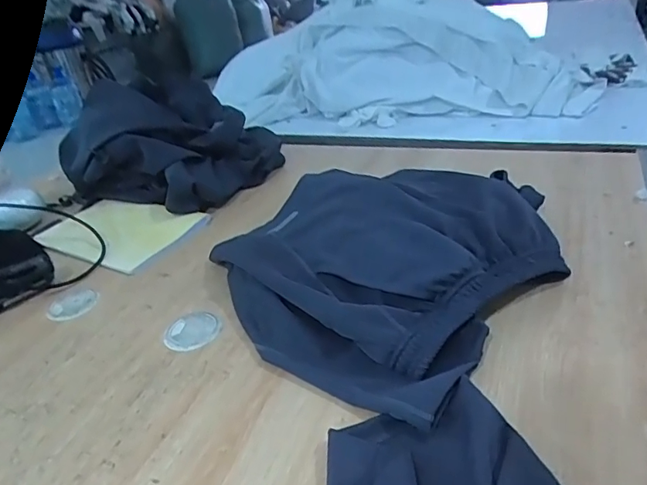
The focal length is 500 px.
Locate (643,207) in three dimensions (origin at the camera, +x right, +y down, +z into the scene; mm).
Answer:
(443, -49, 694)

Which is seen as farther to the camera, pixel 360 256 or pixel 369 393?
pixel 360 256

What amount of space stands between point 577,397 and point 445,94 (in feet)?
2.874

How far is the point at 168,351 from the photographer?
1.859ft

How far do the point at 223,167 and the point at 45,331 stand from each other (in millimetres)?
413

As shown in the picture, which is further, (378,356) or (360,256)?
(360,256)

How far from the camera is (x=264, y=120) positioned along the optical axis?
1269 millimetres

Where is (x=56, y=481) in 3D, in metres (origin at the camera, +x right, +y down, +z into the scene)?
(-0.232, 0.208, 0.436)

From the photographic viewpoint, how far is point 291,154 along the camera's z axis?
1.092m

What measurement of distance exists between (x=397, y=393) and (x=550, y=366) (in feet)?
0.498

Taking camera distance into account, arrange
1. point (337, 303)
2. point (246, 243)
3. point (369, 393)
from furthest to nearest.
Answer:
point (246, 243)
point (337, 303)
point (369, 393)

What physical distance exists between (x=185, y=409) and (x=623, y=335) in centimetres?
43.9

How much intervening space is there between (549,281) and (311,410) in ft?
1.026

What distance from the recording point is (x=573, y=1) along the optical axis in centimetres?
231.8

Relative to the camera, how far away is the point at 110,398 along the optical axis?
0.513m

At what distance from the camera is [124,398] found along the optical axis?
510 mm

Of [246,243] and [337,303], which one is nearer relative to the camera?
[337,303]

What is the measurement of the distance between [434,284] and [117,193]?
0.631 meters

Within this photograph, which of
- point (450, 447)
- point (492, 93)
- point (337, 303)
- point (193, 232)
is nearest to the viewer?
point (450, 447)

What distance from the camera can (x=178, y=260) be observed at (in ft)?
2.402

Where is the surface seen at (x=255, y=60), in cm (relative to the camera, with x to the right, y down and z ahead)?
(-19.9, -53.2, 146.3)

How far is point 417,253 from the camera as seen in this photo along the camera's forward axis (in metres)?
0.544

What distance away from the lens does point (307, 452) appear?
43.0 cm
